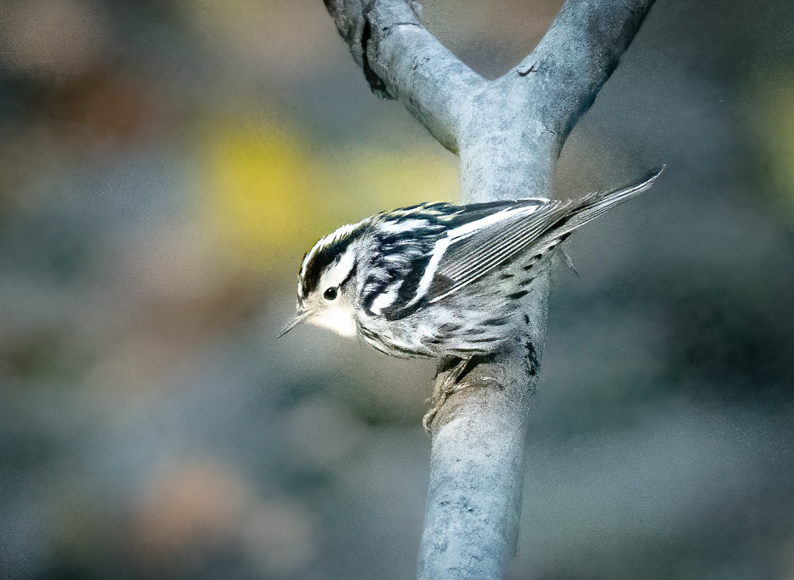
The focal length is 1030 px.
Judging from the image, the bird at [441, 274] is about 12 centimetres long.
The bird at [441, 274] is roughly 5 centimetres across.
